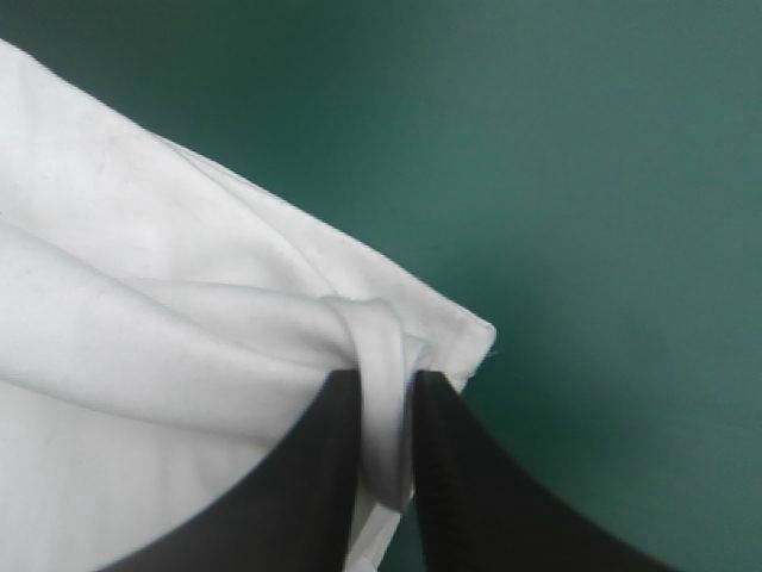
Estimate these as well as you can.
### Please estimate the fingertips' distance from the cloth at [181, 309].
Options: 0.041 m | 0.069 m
0.069 m

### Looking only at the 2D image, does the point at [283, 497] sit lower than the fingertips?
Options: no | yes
yes

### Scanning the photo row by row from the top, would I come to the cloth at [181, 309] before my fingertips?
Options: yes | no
yes

